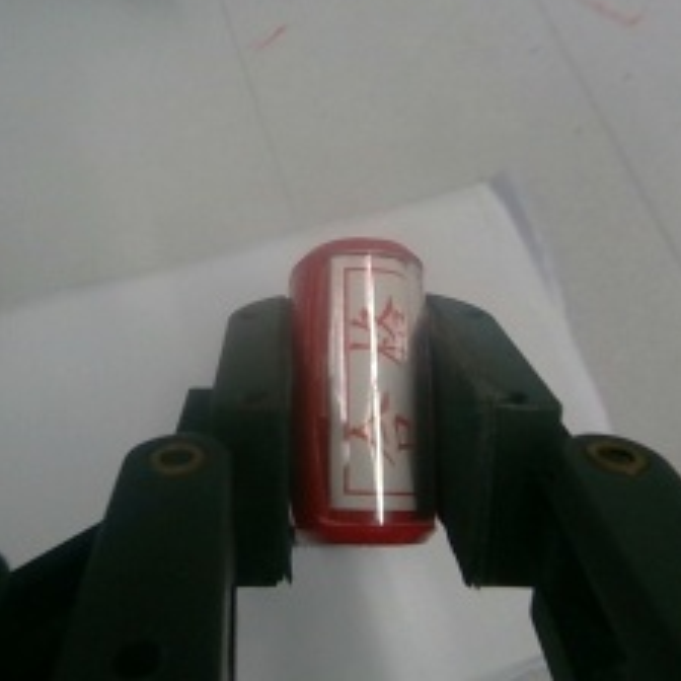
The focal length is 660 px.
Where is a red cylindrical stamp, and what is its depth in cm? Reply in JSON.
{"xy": [363, 457], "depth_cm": 8.7}
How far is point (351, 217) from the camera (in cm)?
17.0
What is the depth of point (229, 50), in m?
0.188
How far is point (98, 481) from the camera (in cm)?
14.4
